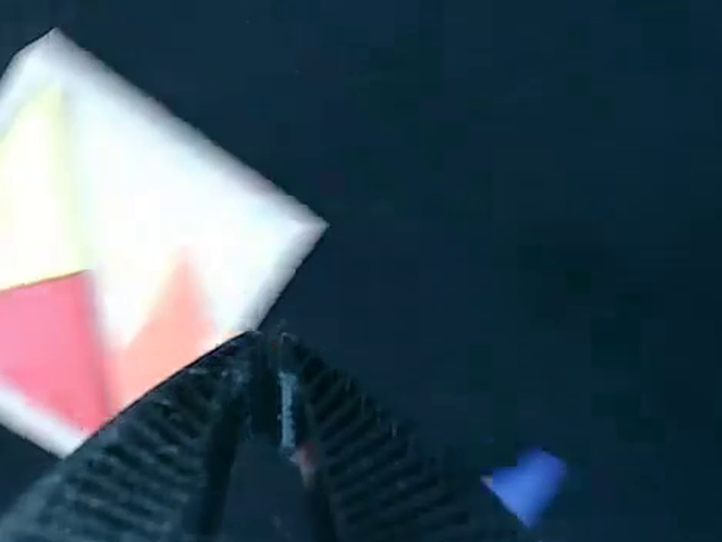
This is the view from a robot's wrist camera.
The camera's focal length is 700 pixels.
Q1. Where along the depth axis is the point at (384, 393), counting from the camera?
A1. 0.279 m.

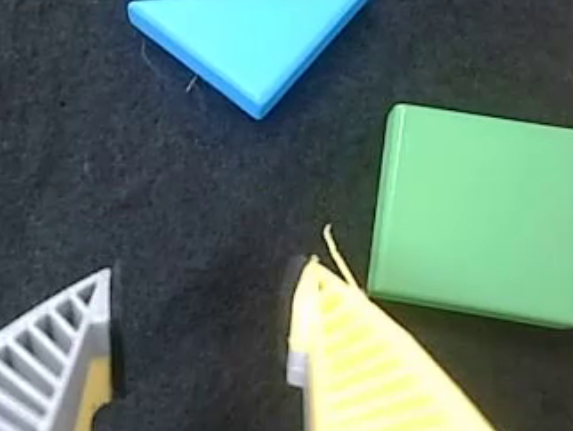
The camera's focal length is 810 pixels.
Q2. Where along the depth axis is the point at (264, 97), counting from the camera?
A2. 0.152 m.

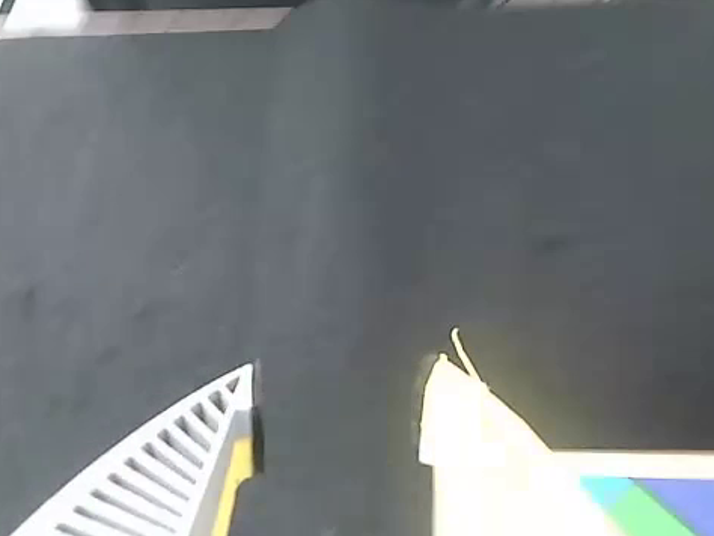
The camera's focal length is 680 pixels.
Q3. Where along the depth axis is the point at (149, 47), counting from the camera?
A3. 0.436 m.

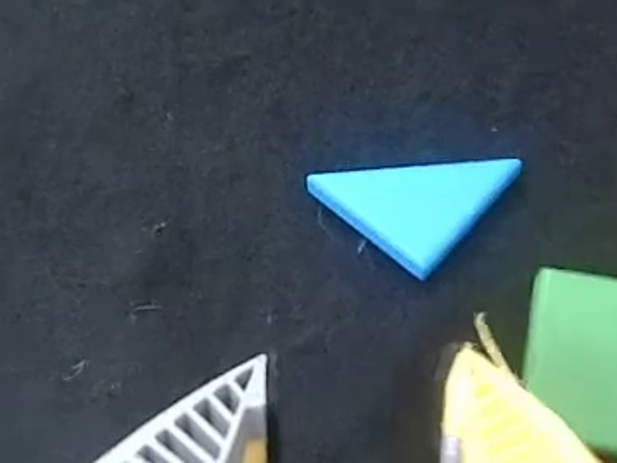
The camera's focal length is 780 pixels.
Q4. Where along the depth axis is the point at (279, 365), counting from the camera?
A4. 0.173 m.

